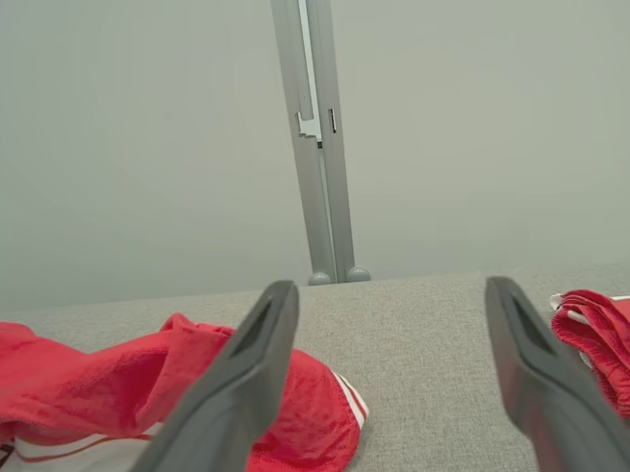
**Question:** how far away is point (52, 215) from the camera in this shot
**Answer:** Roughly 799mm.

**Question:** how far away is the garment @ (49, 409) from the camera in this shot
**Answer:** Roughly 215mm.

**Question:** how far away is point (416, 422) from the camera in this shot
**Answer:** Roughly 284mm.

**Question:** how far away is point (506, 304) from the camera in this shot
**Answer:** Roughly 94mm.

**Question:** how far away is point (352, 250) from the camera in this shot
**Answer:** Roughly 787mm.

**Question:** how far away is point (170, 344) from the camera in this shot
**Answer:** Roughly 239mm.

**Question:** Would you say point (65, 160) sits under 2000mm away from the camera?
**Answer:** Yes

